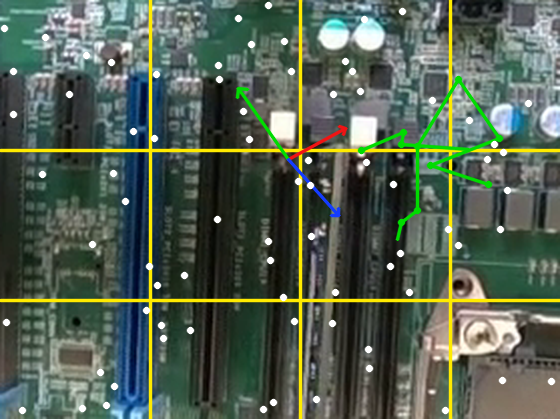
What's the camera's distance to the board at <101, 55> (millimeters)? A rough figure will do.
222 mm
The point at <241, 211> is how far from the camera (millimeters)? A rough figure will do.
221 mm
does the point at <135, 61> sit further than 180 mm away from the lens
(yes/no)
yes
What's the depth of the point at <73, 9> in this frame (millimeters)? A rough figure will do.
224 mm
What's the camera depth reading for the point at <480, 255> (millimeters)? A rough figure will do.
218 mm
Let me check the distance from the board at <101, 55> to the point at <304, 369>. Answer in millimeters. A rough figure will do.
105 mm
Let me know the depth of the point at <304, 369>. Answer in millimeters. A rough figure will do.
219 mm
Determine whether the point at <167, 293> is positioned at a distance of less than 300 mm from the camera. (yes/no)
yes
